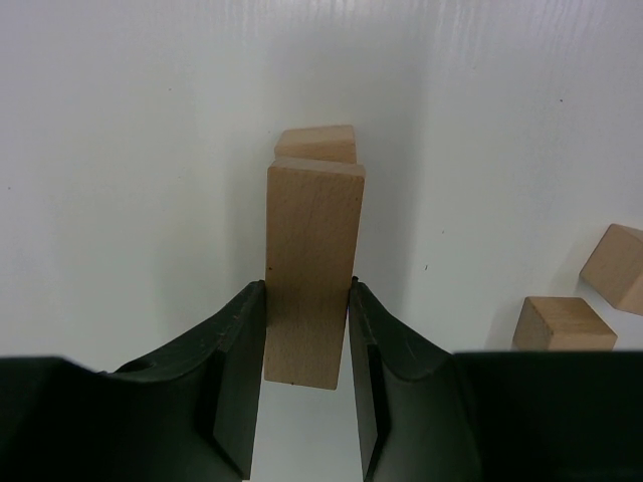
Question: What's the range from the camera to pixel column 77, row 117? In mm, please. Reply in plain English.
Answer: In camera coordinates, pixel column 77, row 117 has a depth of 168 millimetres.

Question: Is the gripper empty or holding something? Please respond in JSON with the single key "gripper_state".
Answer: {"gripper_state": "holding something"}

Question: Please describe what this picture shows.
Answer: The picture shows a black two-fingered gripper holding a tan rectangular block above a pale surface, with other tan blocks resting nearby.

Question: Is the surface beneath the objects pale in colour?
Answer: Yes, the surface is pale.

Question: If I'm looking through this camera, how far away is the tan block at column 319, row 144? In mm, please. Reply in plain English.
Answer: The distance between the camera and the tan block at column 319, row 144 comes out to 140 millimetres.

